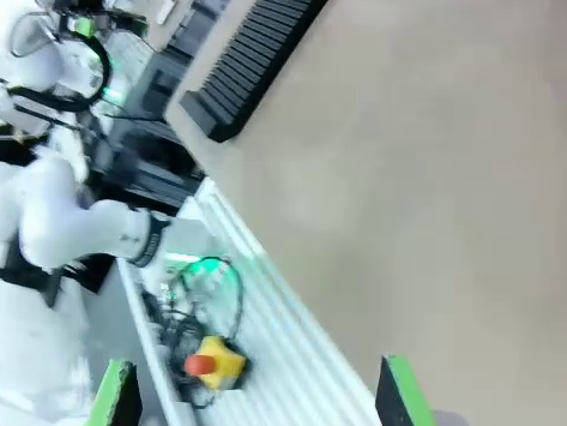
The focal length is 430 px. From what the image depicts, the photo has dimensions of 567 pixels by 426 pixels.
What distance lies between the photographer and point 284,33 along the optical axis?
662 millimetres

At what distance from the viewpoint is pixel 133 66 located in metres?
1.83

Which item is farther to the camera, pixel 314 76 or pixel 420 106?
pixel 314 76

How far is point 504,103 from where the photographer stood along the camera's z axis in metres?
0.39

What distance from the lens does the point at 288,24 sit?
0.66 m

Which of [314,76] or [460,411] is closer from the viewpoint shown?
[460,411]

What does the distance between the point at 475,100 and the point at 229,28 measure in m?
0.59

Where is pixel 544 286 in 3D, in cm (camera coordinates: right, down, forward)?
(22.2, 5.6, 31.4)

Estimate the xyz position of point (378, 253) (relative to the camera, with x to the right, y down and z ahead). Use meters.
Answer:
(0.101, 0.042, 0.452)

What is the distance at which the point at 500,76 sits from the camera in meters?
0.40

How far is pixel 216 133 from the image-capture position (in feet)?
2.26

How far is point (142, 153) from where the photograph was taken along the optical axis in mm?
2133

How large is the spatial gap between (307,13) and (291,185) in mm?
293

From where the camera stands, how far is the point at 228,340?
2.638 feet

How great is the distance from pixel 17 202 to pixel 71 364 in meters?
2.72

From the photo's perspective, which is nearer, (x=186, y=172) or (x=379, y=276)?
(x=379, y=276)

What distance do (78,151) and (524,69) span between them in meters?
2.08

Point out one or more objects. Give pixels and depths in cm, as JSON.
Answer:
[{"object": "rack", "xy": [261, 39], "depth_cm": 70.9}]
